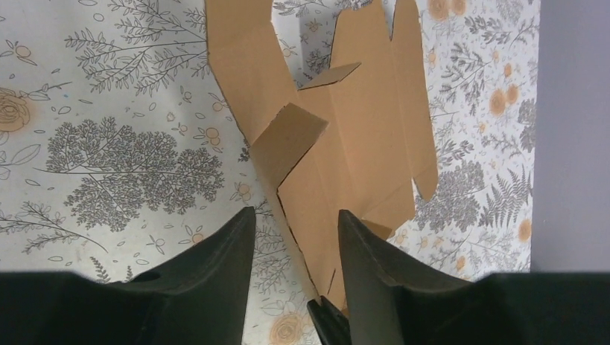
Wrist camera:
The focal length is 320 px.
pixel (176, 123) camera range: 27.1 cm
the sheet at pixel (359, 135) observed depth: 35.9 cm
depth reading for pixel (439, 15): 41.0 cm
spatial distance the sheet at pixel (359, 135) to pixel (363, 322): 28.3 cm
sensor-to-pixel (363, 322) distance: 9.2 cm
direct distance pixel (176, 123)–pixel (450, 47): 36.2 cm
pixel (462, 203) depth from viewpoint: 46.8 cm
